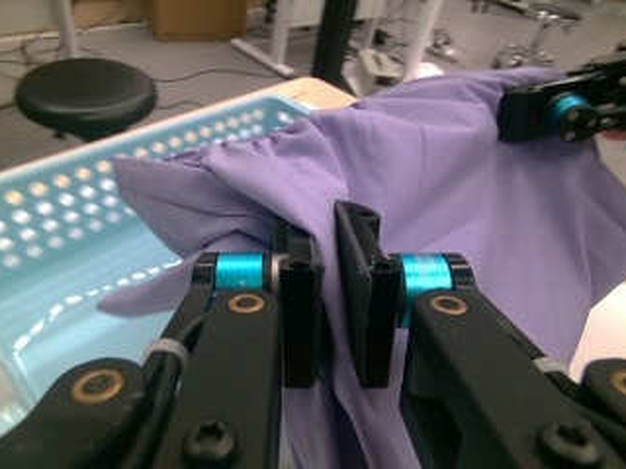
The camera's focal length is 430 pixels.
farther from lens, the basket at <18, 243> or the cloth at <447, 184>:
basket
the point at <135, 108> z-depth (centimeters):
96.2
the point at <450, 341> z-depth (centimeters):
6.6
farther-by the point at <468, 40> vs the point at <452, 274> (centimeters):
301.9
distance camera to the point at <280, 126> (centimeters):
39.7
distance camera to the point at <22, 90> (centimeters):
89.8
